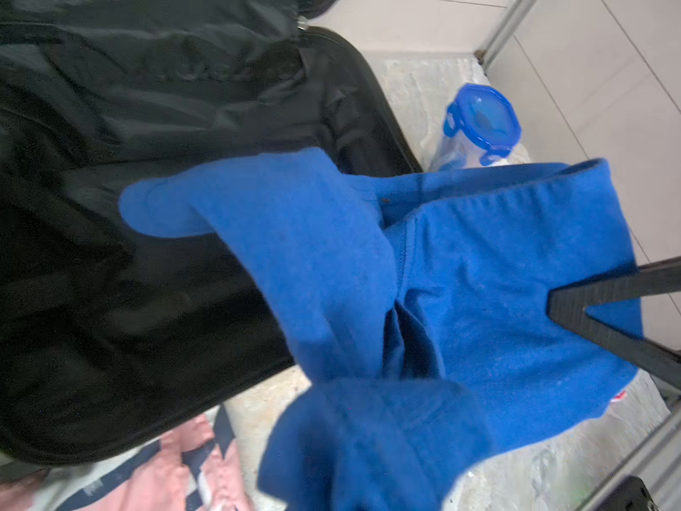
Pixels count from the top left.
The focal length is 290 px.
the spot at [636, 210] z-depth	47cm
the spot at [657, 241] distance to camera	45cm
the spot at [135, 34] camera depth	28cm
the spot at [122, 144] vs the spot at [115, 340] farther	the spot at [122, 144]
